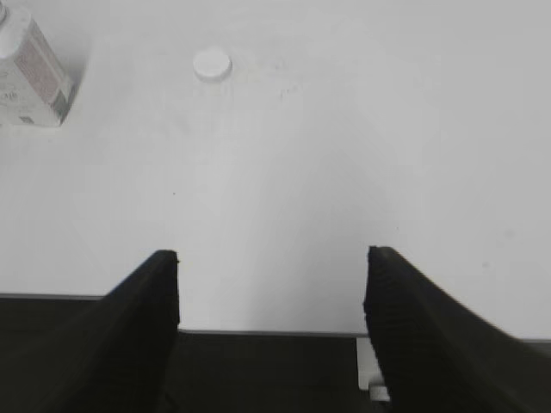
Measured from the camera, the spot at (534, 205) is 376 mm away.
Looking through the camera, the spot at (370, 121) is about 416 mm away.
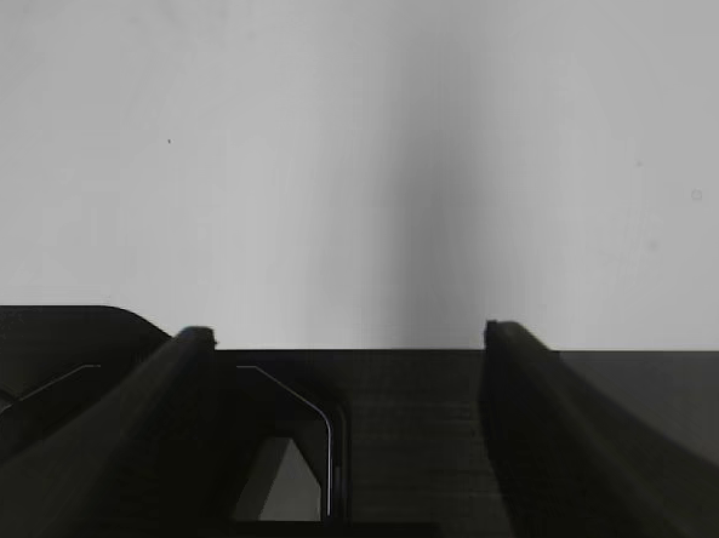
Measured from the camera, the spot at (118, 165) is 331 mm away.
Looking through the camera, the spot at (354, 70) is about 332 mm away.
